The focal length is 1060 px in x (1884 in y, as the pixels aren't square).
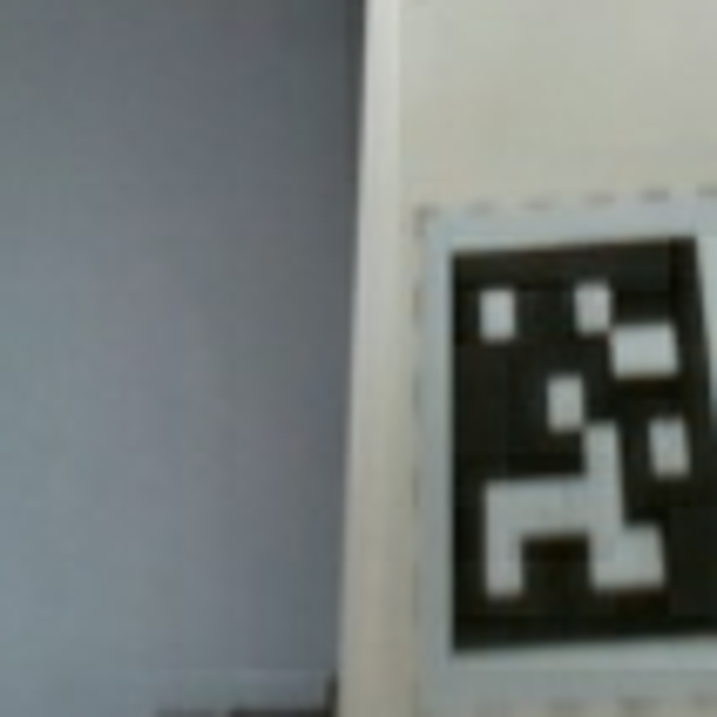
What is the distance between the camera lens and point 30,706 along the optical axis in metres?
0.223

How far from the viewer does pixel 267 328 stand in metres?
0.198

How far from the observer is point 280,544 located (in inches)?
8.03

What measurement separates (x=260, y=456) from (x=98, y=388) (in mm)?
31

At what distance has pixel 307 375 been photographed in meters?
0.197

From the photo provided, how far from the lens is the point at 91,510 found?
21.3 cm

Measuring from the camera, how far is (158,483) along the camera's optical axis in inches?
8.20

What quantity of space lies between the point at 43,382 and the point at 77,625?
0.028 metres

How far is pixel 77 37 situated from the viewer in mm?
198

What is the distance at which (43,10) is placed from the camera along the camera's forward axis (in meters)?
0.199

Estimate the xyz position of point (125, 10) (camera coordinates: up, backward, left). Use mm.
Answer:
(35, -195, 41)

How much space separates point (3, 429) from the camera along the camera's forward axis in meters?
0.215

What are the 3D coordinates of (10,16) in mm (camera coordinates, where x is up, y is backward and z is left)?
(35, -201, 61)

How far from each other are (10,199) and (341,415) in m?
0.065

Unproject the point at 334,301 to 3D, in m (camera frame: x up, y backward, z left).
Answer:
(0.006, -0.193, 0.004)
